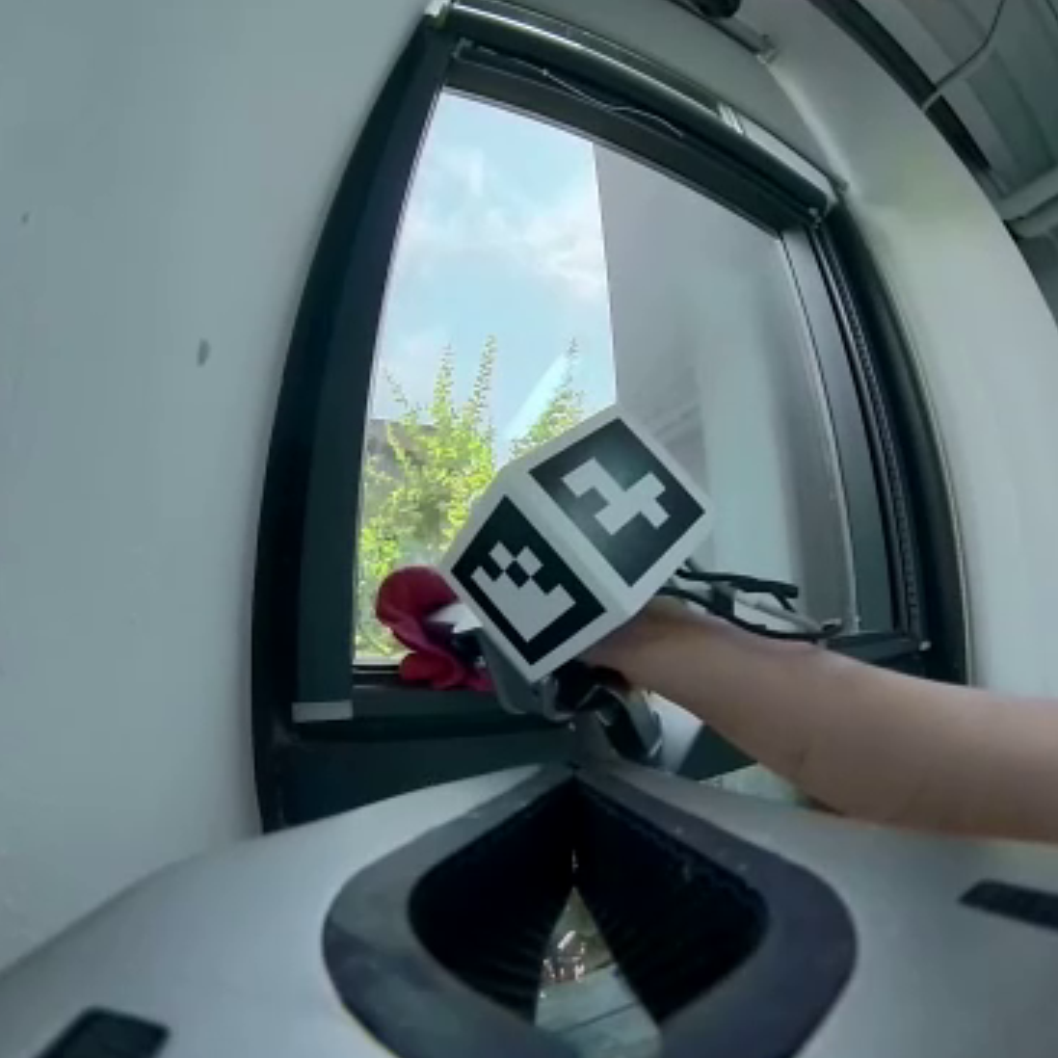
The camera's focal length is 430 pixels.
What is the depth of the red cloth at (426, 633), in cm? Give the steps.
True size ≈ 8.1 cm
Endpoints: (401, 571), (449, 689)
Apparent size = √((449 − 401)² + (689 − 571)²) = 127 px
Depth = focal length × true size / apparent size = 430 × 8.1 / 127 = 27.4 cm
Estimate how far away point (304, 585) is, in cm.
21.4
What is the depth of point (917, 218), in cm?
49.5
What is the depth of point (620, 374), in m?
0.488
